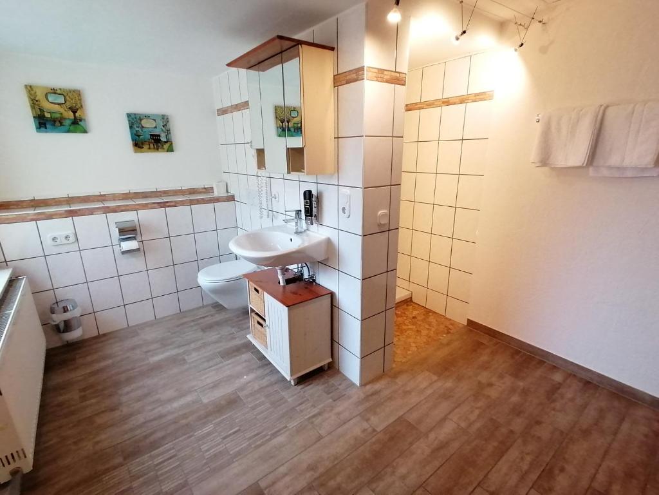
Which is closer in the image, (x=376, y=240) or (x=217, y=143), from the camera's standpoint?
(x=376, y=240)

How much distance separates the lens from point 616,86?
1.68m

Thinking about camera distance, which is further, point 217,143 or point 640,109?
point 217,143

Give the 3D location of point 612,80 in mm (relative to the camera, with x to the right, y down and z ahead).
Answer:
(1511, -890, 1685)

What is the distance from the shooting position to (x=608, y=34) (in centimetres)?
167

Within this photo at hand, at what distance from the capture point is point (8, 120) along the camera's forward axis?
7.66 ft

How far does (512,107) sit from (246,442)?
2.63 metres

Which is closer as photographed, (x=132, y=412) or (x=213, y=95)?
(x=132, y=412)

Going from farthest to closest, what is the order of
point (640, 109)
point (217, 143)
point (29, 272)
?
point (217, 143), point (29, 272), point (640, 109)

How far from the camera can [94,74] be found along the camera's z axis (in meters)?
2.56

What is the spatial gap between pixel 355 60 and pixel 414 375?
6.35 ft

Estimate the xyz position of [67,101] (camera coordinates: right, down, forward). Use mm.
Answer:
(-2070, -1150, 2494)

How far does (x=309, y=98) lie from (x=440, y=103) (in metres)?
1.37

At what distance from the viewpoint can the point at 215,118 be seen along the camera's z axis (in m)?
3.19

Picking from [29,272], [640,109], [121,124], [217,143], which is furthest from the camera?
[217,143]

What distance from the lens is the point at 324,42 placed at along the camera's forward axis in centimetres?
178

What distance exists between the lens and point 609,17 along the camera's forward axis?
1.65 m

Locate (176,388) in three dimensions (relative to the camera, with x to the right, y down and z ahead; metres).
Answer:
(-0.99, 0.92, 2.05)

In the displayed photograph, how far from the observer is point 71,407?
190 centimetres

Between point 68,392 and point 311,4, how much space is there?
8.82 ft

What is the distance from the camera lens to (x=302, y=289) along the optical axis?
207cm

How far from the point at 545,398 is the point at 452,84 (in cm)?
227

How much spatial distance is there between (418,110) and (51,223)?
3.03 m
